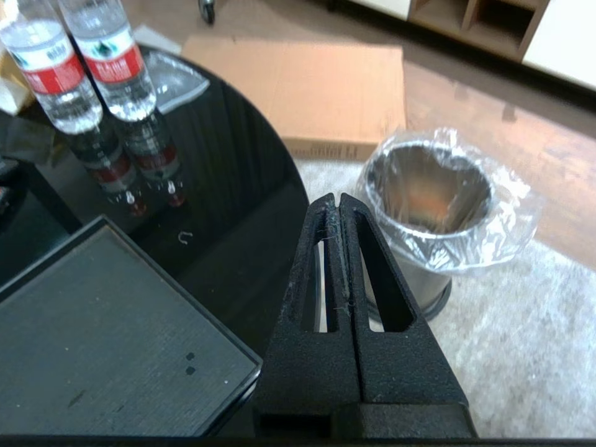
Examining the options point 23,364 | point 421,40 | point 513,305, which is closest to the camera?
point 23,364

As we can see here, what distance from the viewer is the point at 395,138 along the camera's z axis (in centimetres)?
69.6

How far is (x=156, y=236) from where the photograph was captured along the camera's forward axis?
1.445ft

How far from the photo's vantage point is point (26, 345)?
364mm

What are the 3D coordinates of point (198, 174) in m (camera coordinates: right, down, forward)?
(-0.121, -0.058, 0.494)

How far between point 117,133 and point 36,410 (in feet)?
1.146

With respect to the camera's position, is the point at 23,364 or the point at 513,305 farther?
the point at 513,305

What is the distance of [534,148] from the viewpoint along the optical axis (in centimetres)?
112.7

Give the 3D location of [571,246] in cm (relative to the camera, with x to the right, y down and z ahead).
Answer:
(63.6, 5.3, 93.3)

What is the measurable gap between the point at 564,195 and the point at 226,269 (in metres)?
0.978

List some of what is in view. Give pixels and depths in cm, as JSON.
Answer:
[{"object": "bin", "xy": [429, 204], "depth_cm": 75.1}, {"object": "black tray", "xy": [61, 348], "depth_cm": 36.2}]

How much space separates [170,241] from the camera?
1.428 feet

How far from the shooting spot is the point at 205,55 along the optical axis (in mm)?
1282

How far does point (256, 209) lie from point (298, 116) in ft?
2.309

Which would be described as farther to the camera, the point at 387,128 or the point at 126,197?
the point at 387,128

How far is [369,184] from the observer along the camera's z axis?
0.646 meters

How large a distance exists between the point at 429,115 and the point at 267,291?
3.299 feet

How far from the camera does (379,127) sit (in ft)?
3.516
